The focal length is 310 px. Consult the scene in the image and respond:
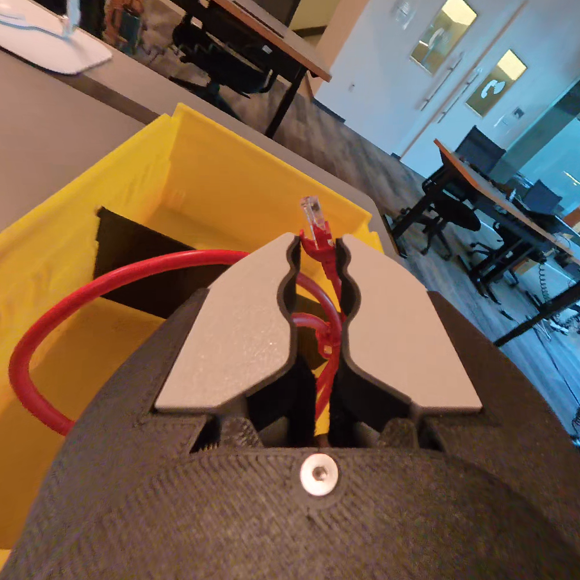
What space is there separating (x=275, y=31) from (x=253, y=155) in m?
1.572

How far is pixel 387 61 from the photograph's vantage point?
12.179ft

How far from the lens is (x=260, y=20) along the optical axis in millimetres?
1357

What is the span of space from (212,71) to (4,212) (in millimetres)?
1722

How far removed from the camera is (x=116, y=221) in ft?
0.609

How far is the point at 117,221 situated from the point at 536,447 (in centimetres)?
20.3

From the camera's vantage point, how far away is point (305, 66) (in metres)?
1.367

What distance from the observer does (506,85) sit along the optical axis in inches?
151.57

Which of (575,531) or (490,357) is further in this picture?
(490,357)

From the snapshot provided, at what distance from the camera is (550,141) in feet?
12.927

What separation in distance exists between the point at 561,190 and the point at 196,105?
5.896 m

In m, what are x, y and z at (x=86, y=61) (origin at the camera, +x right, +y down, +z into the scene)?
(-0.272, -0.314, 0.420)

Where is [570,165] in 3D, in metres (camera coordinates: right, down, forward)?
(4.198, -1.889, 4.112)

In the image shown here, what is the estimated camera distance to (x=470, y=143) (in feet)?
7.954

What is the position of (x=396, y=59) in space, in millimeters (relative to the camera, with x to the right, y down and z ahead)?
(1401, -3053, 3686)

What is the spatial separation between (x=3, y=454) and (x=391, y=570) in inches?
7.67

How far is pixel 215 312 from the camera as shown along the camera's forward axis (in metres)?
0.090

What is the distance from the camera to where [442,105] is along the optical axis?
4.077m

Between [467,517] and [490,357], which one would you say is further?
[490,357]

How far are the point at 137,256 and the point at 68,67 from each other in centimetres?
36.3
